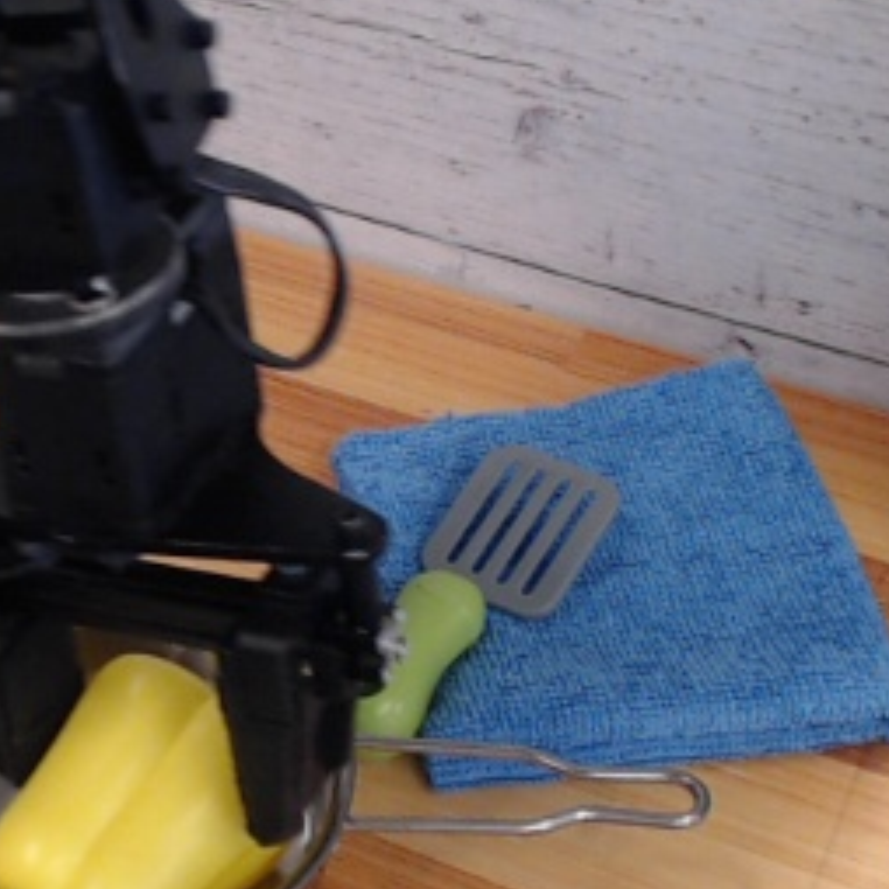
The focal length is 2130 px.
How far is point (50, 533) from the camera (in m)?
0.36
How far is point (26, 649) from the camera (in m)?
0.40
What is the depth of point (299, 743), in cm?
36.3
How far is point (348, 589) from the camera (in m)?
0.35
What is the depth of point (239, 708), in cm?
36.3
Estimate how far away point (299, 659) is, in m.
0.35
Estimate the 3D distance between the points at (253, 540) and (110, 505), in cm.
2.5
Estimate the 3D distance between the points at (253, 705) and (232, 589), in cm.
2.2
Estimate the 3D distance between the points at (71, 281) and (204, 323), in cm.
3.7
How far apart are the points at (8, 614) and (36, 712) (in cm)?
2.4
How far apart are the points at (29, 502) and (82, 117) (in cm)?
7.4
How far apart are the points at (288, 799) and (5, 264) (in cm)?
10.7
